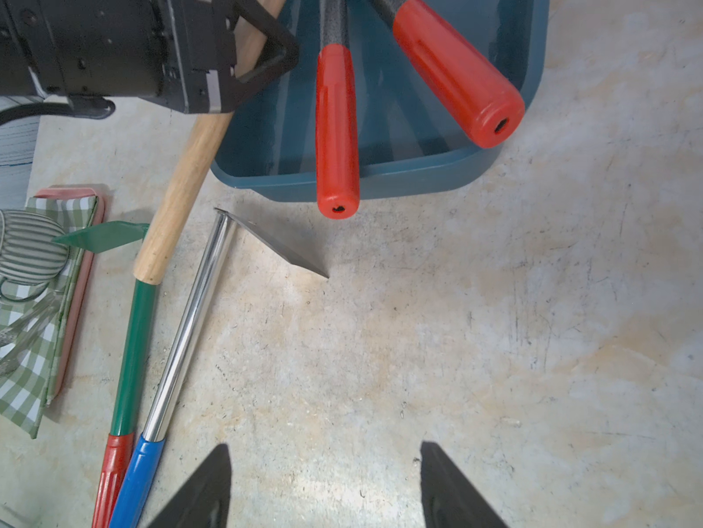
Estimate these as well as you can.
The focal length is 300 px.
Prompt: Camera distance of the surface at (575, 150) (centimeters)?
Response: 22.0 centimeters

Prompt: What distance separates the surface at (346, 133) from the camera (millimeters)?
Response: 175 millimeters

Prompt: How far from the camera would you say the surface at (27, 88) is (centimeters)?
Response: 12.6 centimeters

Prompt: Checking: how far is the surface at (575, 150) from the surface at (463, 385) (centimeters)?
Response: 17.0 centimeters

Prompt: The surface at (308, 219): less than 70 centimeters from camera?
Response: yes

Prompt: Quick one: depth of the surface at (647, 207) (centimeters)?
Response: 20.0 centimeters

